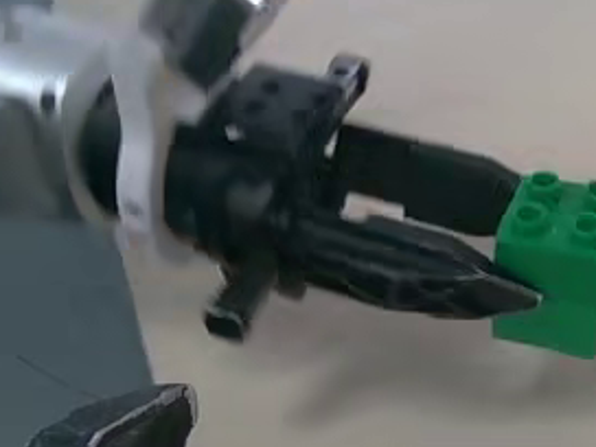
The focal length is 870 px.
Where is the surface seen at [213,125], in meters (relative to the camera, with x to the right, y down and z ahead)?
(-0.024, -0.028, 0.267)

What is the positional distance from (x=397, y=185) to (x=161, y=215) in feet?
0.242

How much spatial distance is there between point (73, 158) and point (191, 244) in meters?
0.042

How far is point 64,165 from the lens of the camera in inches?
10.51

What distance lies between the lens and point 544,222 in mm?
234

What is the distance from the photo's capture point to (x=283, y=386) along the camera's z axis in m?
0.278

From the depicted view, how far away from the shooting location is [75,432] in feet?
0.265

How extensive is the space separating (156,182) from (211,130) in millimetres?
23

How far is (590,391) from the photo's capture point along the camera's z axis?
253 mm

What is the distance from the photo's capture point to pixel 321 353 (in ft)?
0.936

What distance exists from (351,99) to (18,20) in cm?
10.3

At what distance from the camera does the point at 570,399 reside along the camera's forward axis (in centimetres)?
25.2

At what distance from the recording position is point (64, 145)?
0.263m

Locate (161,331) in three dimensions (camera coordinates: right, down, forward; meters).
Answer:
(-0.047, 0.038, 0.305)

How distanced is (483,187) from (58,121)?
0.125m

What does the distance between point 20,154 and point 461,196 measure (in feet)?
0.434

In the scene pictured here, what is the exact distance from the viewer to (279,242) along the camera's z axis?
0.250 meters

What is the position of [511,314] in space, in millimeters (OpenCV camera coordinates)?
(62, 26, 247)
